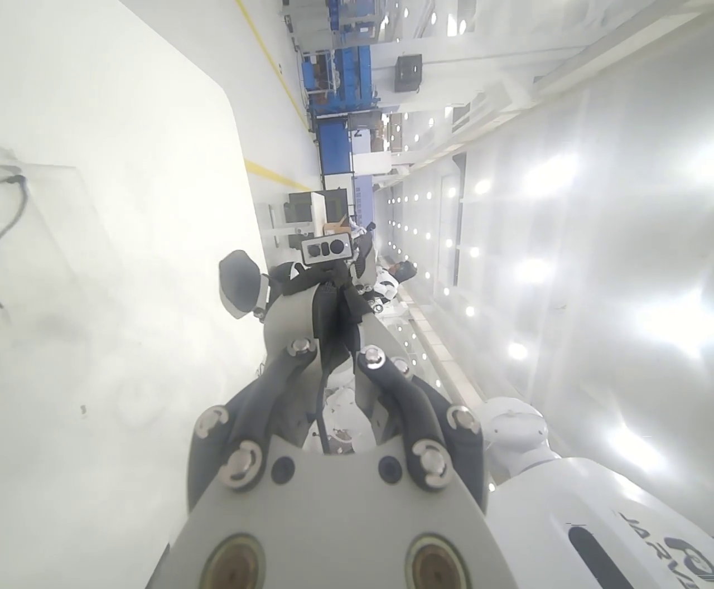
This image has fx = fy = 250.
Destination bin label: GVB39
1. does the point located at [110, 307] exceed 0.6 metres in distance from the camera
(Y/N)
N
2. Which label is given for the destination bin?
GVB39
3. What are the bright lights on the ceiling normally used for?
They light up the indoor space so people and machines can see and work.
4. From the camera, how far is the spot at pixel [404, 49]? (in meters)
4.41 metres
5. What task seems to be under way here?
Unclear; the gripper holds nothing obvious
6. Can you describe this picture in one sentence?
A sideways view along a grey and black robotic gripper shows a pale surface on the left, a large bright indoor hall with many ceiling lights, and white robot-like machinery at the lower right.
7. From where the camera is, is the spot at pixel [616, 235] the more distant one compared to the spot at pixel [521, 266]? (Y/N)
N
